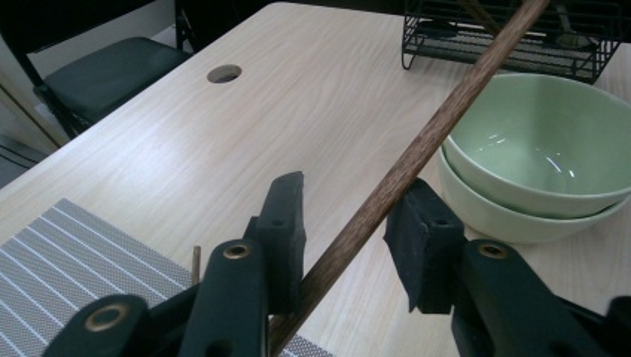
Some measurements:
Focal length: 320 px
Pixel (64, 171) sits 35 cm from the camera.
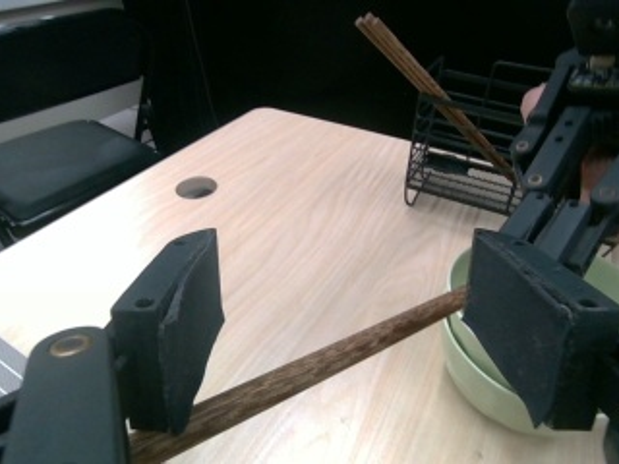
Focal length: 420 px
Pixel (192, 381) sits 8 cm from the camera.
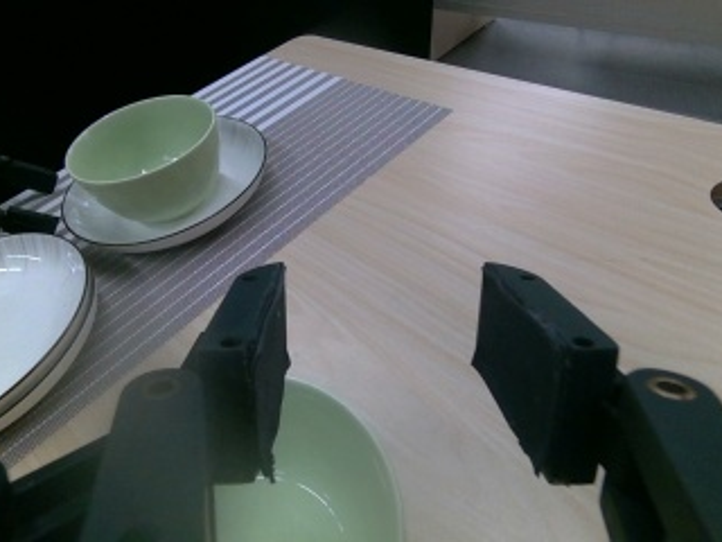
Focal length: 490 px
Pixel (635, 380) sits 7 cm from the camera.
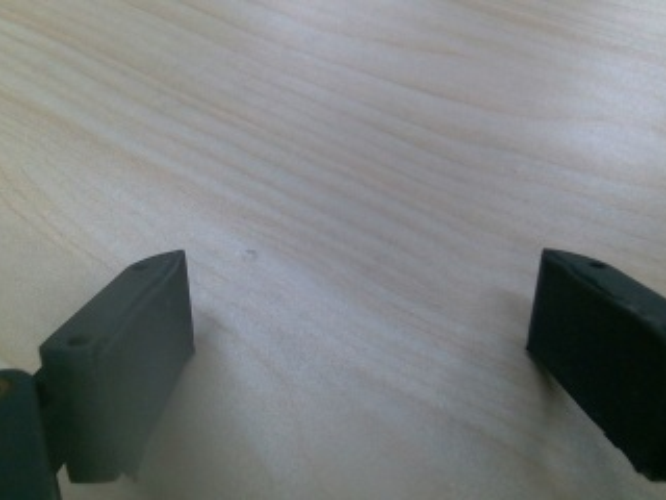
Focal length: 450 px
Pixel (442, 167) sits 13 cm from the camera.
